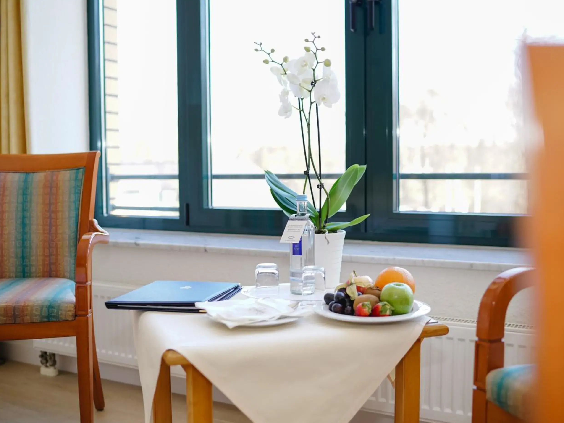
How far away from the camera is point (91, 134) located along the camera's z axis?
2917 mm

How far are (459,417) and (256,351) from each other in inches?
38.6

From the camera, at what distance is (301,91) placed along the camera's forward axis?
59.6 inches

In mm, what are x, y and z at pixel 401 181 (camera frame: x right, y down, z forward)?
(462, -117, 2172)

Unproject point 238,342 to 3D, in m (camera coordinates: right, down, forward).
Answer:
(-0.08, 0.25, 1.08)

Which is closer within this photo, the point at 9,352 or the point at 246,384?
the point at 246,384

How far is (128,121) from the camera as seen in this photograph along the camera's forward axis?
2857 mm

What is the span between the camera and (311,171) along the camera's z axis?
2363mm

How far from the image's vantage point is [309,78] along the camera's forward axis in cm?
150

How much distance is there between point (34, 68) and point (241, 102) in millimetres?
985

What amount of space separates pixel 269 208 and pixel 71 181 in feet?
2.64

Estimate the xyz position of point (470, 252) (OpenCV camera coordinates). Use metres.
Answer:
(0.65, 0.14, 1.93)

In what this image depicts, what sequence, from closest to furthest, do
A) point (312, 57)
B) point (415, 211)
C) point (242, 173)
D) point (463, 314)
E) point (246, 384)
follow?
point (246, 384) < point (312, 57) < point (463, 314) < point (415, 211) < point (242, 173)

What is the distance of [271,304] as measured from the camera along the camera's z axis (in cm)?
126

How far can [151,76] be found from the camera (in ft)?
9.07

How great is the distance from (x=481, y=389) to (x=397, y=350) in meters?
0.18

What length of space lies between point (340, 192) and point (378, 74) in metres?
0.72

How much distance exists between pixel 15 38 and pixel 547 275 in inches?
108

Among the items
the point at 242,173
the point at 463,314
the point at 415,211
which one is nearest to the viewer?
the point at 463,314

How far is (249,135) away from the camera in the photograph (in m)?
2.51

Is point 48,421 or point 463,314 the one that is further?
point 48,421

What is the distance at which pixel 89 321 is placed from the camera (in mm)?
1826
